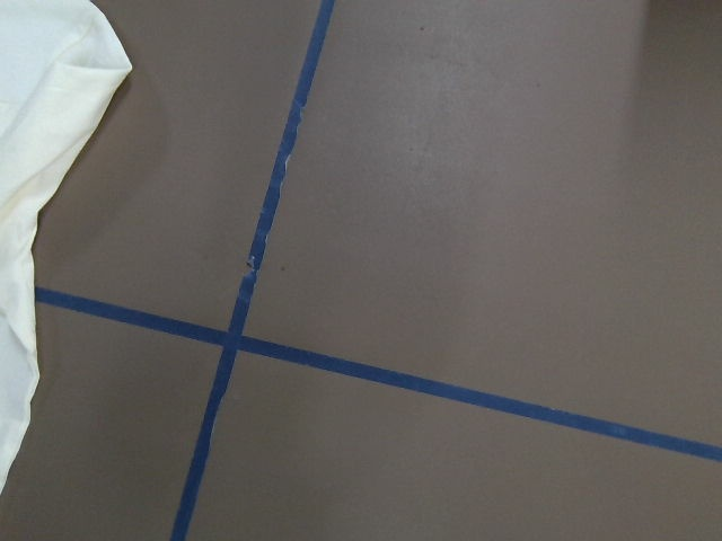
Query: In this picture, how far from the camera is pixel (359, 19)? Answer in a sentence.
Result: The camera is separated from pixel (359, 19) by 0.400 metres.
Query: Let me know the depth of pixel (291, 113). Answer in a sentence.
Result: From the lens, pixel (291, 113) is about 0.387 metres away.
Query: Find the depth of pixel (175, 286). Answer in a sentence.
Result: Pixel (175, 286) lies at roughly 0.364 metres from the camera.
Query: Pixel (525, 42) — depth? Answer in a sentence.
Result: In camera coordinates, pixel (525, 42) has a depth of 0.407 metres.
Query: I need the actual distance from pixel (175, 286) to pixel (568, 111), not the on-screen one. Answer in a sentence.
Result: Taking depth into account, pixel (175, 286) and pixel (568, 111) are 0.320 metres apart.
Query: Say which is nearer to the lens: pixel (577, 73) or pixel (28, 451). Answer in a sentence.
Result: Depth-wise, of pixel (577, 73) and pixel (28, 451), the nearer is pixel (28, 451).
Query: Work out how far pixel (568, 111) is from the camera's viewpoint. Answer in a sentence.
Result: Pixel (568, 111) has a depth from the camera of 0.401 metres.
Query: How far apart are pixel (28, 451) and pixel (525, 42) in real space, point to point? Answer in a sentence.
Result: Pixel (525, 42) lies at a distance from pixel (28, 451) of about 0.462 metres.
